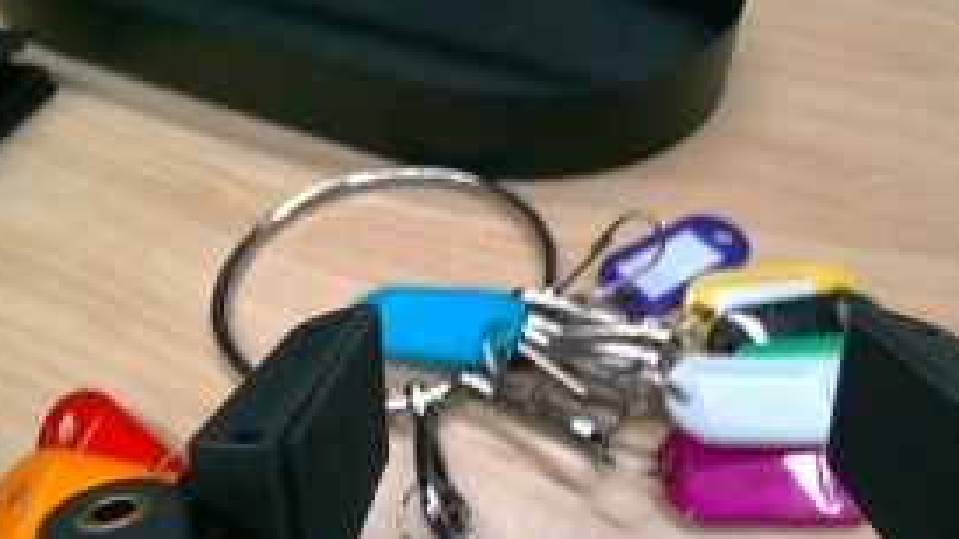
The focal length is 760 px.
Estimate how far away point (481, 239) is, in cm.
20.6
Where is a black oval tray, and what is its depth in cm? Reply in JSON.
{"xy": [386, 19], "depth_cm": 28.7}
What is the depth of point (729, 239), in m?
0.206
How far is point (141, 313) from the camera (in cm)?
18.5
